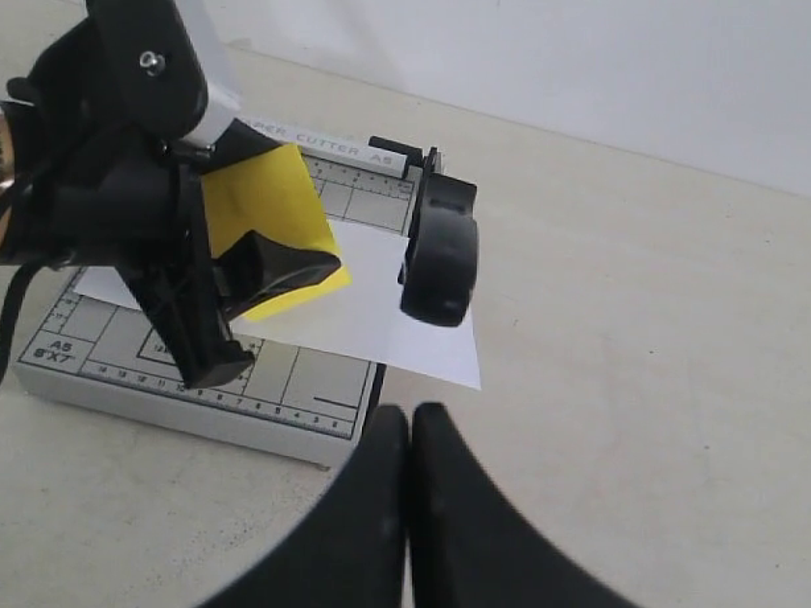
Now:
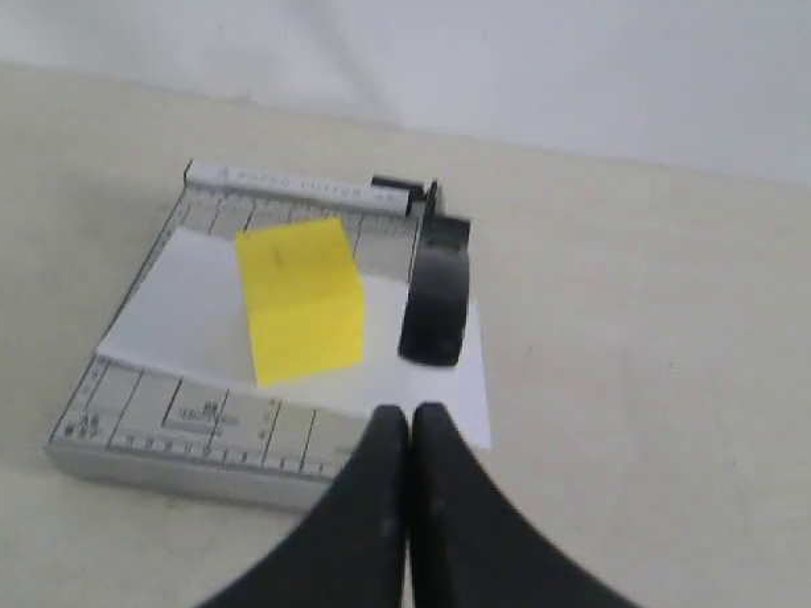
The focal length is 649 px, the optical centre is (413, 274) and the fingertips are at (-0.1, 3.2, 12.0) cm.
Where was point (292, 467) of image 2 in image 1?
[268, 410]
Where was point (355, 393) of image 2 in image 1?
[342, 341]
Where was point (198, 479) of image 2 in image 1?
[171, 413]
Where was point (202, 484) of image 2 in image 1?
[174, 419]
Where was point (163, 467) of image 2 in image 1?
[134, 398]
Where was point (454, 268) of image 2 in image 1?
[462, 229]
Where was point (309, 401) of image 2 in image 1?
[293, 341]
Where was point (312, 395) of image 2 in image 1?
[297, 337]
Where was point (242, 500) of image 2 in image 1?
[215, 438]
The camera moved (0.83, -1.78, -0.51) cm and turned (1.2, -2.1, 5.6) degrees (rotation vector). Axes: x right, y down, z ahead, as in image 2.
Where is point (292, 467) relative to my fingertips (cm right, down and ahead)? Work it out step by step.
In image 1: (268, 410)
Lens distortion: small
Without the rotation = (268, 410) rotated by (-1.2, 2.1, -5.6) degrees = (307, 436)
Shift in y = 436 - 467 = -31 px
Pixels from centre = 436 - 274 = 162 px
Depth = (focal length * move down - pixels from centre * move ahead) / shift = (649 * (-1.78) - 162 * (-0.51)) / (-31) = (-1155.22 - (-82.62)) / (-31) = -1072.6 / (-31) = 34.6 cm
Right of the camera ~ -6.4 cm
Down from the camera ~ 10.1 cm
From the fingertips = (right, down, depth) - fingertips = (-6.4, 10.1, 34.6) - (-0.1, 3.2, 12.0) = (-6.3, 6.9, 22.6) cm
If I closed now, would that point be between the fingertips? no
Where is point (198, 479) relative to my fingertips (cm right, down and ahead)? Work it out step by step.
In image 1: (171, 413)
Lens distortion: small
Without the rotation = (171, 413) rotated by (-1.2, 2.1, -5.6) degrees = (212, 447)
Shift in y = 447 - 479 = -32 px
Pixels from centre = 447 - 274 = 173 px
Depth = (focal length * move down - pixels from centre * move ahead) / shift = (649 * (-1.78) - 173 * (-0.51)) / (-32) = (-1155.22 - (-88.23)) / (-32) = -1066.99 / (-32) = 33.3 cm
Right of the camera ~ -10.9 cm
Down from the camera ~ 10.4 cm
From the fingertips = (right, down, depth) - fingertips = (-10.9, 10.4, 33.3) - (-0.1, 3.2, 12.0) = (-10.8, 7.2, 21.3) cm
If I closed now, would that point be between the fingertips? no
